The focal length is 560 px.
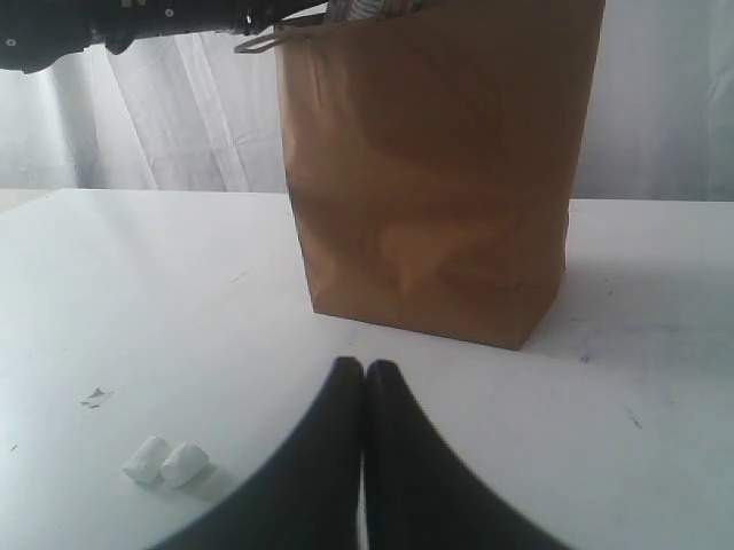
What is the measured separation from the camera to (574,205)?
0.702 metres

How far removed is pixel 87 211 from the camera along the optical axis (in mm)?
1089

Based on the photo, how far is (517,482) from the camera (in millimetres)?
350

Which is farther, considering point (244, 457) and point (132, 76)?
point (132, 76)

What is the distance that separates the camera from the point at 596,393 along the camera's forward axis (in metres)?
0.405

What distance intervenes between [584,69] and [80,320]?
59.4 cm

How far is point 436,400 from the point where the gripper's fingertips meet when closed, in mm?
323

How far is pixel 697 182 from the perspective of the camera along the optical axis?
2.432 ft

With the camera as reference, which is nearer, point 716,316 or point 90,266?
point 716,316

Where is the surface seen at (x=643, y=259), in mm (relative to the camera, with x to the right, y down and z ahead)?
(273, 7, 559)

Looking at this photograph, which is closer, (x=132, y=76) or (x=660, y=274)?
(x=660, y=274)

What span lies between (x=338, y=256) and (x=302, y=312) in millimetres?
97

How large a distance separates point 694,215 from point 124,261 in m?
0.730

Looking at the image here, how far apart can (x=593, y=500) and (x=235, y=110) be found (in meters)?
0.938

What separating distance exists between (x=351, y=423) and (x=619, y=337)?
1.389 ft

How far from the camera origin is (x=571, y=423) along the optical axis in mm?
386

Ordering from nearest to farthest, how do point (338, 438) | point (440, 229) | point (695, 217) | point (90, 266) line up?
point (338, 438) < point (440, 229) < point (695, 217) < point (90, 266)

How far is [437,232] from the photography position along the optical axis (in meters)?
0.457

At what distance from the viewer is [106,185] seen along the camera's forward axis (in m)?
1.429

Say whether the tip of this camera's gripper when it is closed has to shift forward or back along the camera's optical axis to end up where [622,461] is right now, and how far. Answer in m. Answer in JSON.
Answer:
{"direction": "forward", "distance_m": 0.230}

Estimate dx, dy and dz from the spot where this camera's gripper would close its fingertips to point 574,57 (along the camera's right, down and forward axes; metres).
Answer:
(0.132, -0.155, 0.241)

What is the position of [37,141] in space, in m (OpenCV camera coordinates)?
(-0.862, -0.290, 1.497)

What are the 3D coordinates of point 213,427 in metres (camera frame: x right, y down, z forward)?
(-0.120, 0.139, 0.450)

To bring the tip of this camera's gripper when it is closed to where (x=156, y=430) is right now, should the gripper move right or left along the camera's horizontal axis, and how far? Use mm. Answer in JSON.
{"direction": "left", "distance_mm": 169}

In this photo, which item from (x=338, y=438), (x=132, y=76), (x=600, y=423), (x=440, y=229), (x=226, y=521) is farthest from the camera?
(x=132, y=76)

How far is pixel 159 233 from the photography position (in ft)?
2.947
